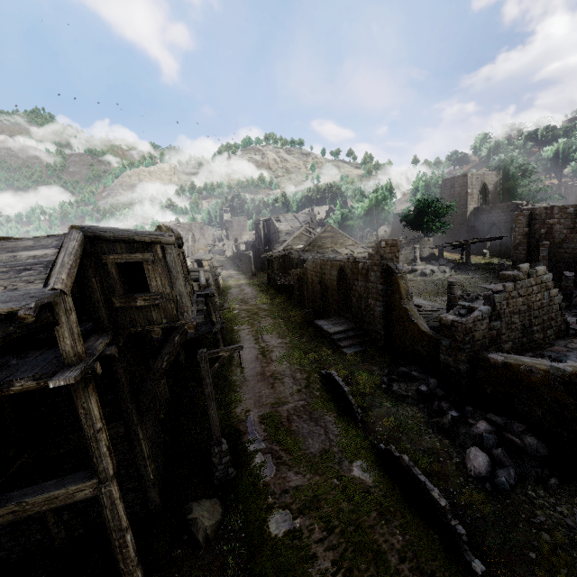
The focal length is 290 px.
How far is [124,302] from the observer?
8.40 m

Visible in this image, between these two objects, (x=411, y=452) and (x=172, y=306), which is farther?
(x=411, y=452)

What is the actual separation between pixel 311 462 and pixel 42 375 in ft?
28.6

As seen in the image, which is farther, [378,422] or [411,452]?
[378,422]

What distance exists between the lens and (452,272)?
1185 inches

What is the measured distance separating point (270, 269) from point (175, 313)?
33.1 metres

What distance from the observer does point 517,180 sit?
37.2m

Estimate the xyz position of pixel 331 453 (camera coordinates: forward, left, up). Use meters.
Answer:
(10.77, -1.60, -6.14)

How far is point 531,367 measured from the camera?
10359 mm

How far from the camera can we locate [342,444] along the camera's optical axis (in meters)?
11.1

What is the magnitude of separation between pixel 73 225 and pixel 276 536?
10.4 m

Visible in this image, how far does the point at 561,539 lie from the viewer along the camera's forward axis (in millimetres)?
7680

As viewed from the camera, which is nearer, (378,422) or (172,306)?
(172,306)

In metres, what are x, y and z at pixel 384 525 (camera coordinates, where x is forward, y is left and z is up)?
(8.31, -2.77, -6.82)

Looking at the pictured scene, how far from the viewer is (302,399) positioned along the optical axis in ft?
45.6

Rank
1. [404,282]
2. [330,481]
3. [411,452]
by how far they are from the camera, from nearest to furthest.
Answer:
[330,481] → [411,452] → [404,282]

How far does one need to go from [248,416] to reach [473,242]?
3153 centimetres

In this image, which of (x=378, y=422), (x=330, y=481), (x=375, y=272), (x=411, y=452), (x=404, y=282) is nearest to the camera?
(x=330, y=481)

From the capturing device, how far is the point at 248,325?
82.5 ft

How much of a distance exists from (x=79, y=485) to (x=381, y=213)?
4848 centimetres

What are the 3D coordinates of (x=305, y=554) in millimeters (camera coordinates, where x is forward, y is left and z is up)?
(7668, -443, -7057)

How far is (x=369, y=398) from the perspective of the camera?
45.5ft

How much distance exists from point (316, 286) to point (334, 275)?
10.9ft
